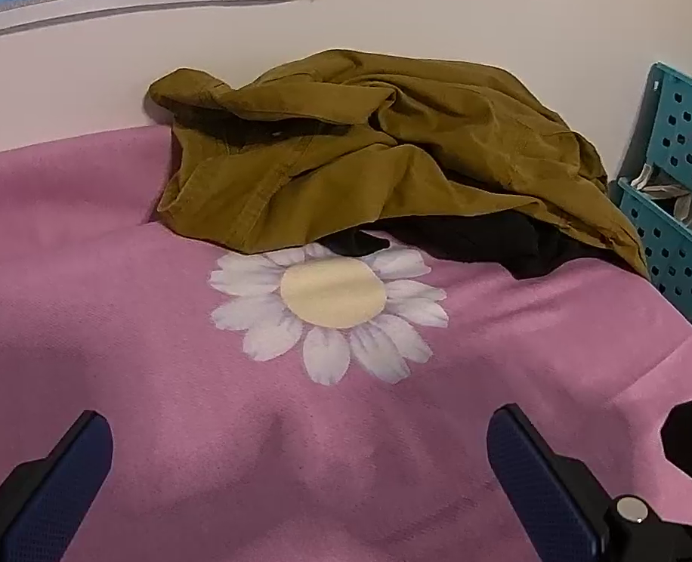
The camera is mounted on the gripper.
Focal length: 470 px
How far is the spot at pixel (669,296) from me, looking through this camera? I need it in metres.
0.625 metres
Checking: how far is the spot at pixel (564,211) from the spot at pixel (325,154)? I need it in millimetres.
176 millimetres
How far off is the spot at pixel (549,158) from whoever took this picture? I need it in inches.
12.7 inches
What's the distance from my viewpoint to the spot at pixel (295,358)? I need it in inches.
9.2 inches
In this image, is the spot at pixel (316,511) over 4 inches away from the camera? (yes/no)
Yes
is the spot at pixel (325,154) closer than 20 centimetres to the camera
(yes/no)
No
